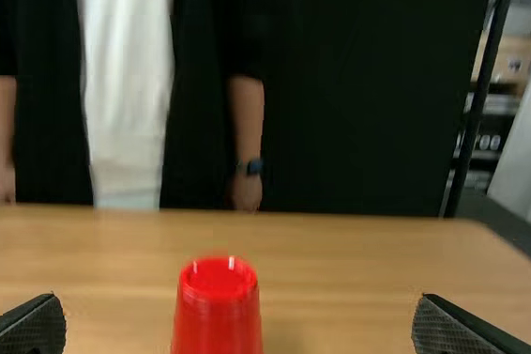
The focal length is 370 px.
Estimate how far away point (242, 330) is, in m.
0.279
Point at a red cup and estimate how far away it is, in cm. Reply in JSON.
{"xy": [217, 353], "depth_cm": 27.6}
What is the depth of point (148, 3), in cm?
60.5
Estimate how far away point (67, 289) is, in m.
0.446
